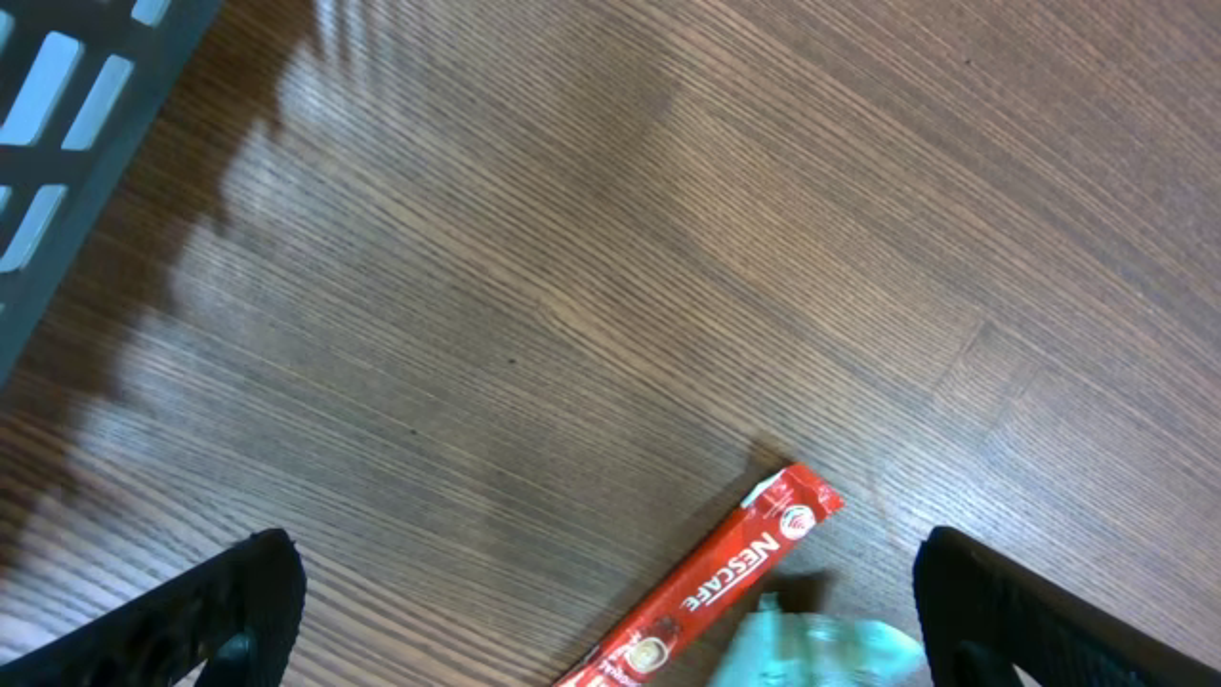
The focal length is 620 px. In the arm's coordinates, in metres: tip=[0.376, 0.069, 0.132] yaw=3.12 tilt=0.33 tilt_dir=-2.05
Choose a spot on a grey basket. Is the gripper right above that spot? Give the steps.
Grey basket: at (96, 54)
Spot straight below the gripper: (553, 371)
Error right in the picture ≈ -0.109 m
Error up in the picture ≈ 0.091 m
Picture right, in the arm's axes = (cos(yaw), sin(yaw)) = (cos(3.12), sin(3.12)) = (-1.000, 0.022)
Picture up, in the arm's axes = (-sin(yaw), cos(yaw)) = (-0.022, -1.000)
Move = error right × picture right + error up × picture up = -0.109 × (-1.000, 0.022) + 0.091 × (-0.022, -1.000) = (0.107, -0.093) m
New position = tip + move = (0.376, 0.069) + (0.107, -0.093) = (0.483, -0.024) m
Distance to move = √(0.107² + (-0.093)²) = 0.142 m
Lined up (within 0.02 m)? 0.142 ≥ 0.02, so no
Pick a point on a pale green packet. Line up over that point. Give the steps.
Pale green packet: at (794, 649)
Spot straight below the gripper: (553, 371)
Error right in the picture ≈ 0.100 m
Error up in the picture ≈ -0.119 m
Picture right, in the arm's axes = (cos(yaw), sin(yaw)) = (cos(3.12), sin(3.12)) = (-1.000, 0.022)
Picture up, in the arm's axes = (-sin(yaw), cos(yaw)) = (-0.022, -1.000)
Move = error right × picture right + error up × picture up = 0.100 × (-1.000, 0.022) + (-0.119) × (-0.022, -1.000) = (-0.097, 0.121) m
New position = tip + move = (0.376, 0.069) + (-0.097, 0.121) = (0.279, 0.190) m
Distance to move = √((-0.097)² + 0.121²) = 0.155 m
Already lined up (within 0.02 m)? 0.155 ≥ 0.02, so no
